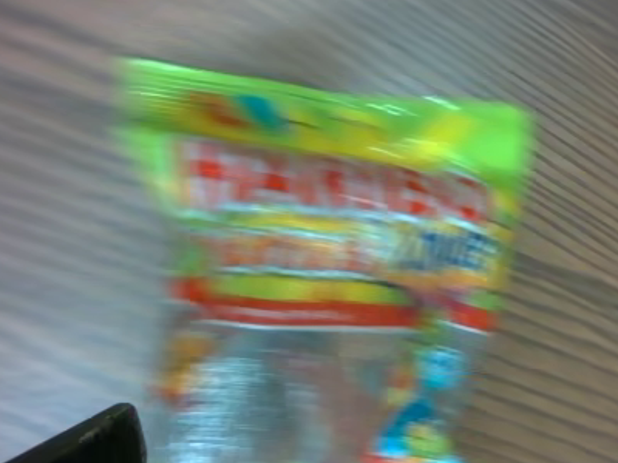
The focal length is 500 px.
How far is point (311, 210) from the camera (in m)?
0.195
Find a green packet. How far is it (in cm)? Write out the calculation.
Location: (337, 196)
Endpoints: (167, 295), (494, 317)
Apparent size = √((494 − 167)² + (317 − 295)²) = 328 px
True size ≈ 13.5 cm
Distance = focal length × true size / apparent size = 500 × 13.5 / 328 = 20.6 cm
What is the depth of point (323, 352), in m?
0.210
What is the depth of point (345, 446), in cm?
22.1
